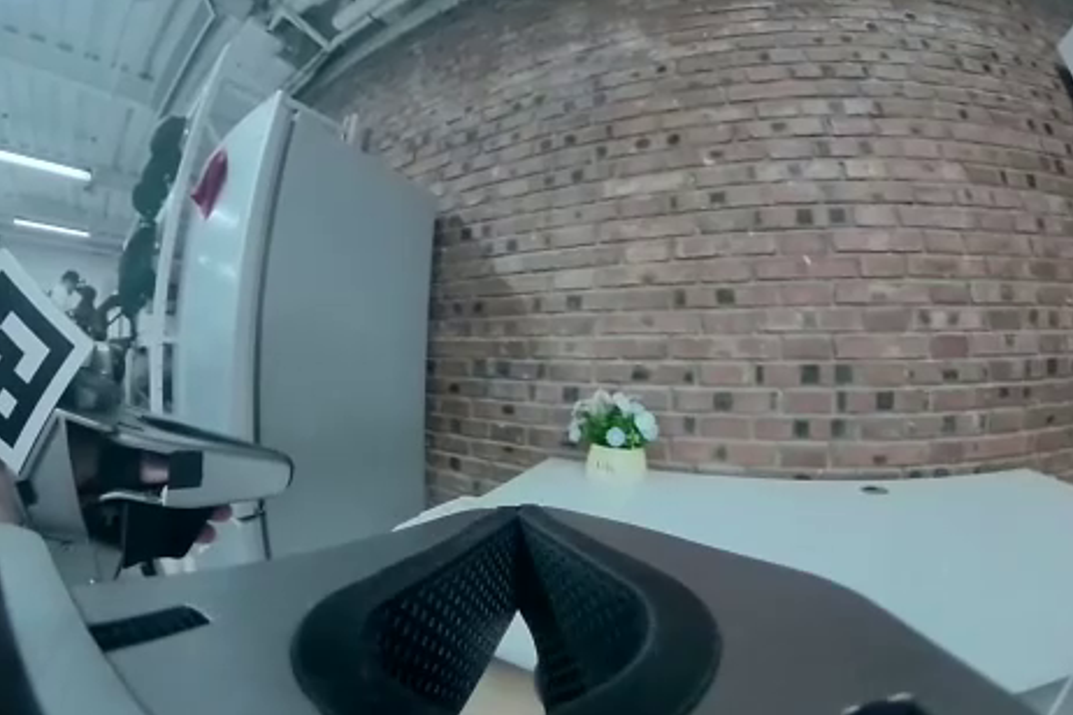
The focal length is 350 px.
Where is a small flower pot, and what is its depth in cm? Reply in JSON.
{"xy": [605, 463], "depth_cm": 66.1}
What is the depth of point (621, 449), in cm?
64.7
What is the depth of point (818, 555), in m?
0.335
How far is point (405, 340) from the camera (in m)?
0.880
